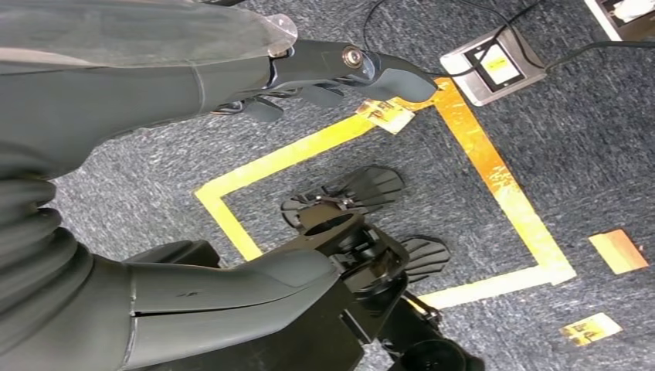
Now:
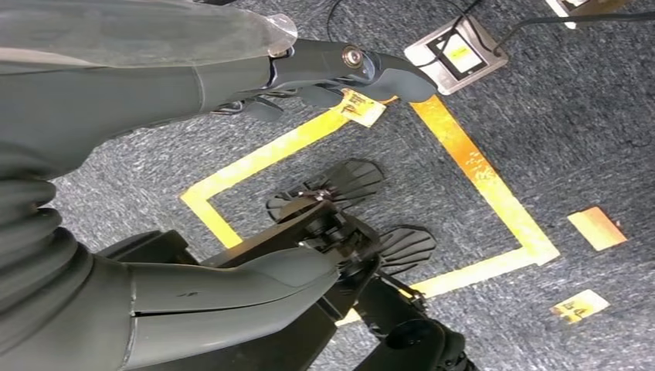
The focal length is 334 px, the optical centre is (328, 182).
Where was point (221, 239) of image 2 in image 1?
[231, 238]
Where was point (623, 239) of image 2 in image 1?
[645, 264]
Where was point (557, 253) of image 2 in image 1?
[573, 273]
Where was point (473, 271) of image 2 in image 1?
[484, 286]
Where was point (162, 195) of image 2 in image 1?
[176, 190]
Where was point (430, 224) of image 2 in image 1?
[446, 236]
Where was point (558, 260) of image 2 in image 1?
[574, 281]
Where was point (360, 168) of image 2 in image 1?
[381, 175]
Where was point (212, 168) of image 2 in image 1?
[230, 165]
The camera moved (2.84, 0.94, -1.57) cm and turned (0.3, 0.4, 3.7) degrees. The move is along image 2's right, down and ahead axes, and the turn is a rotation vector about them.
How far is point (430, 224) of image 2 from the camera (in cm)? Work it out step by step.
In image 1: (446, 236)
Lens distortion: small
With the camera's turn undone = (446, 236) rotated by (-0.3, -0.4, -3.7) degrees = (447, 230)
Parallax in x = 447 - 430 = 17 px
Pixels from centre = 447 - 328 = 119 px
Depth = (focal length · move right - pixels from centre · move ahead) / parallax = (334 · 2.84 - 119 · (-1.57)) / 17 = (948.56 - (-186.83)) / 17 = 1135.39 / 17 = 66.8 cm
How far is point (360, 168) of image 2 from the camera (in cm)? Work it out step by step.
In image 1: (381, 175)
Lens distortion: small
With the camera's turn undone = (381, 175) rotated by (-0.3, -0.4, -3.7) degrees = (378, 173)
Parallax in x = 378 - 360 = 18 px
Pixels from centre = 378 - 328 = 50 px
Depth = (focal length · move right - pixels from centre · move ahead) / parallax = (334 · 2.84 - 50 · (-1.57)) / 18 = (948.56 - (-78.5)) / 18 = 1027.06 / 18 = 57.1 cm
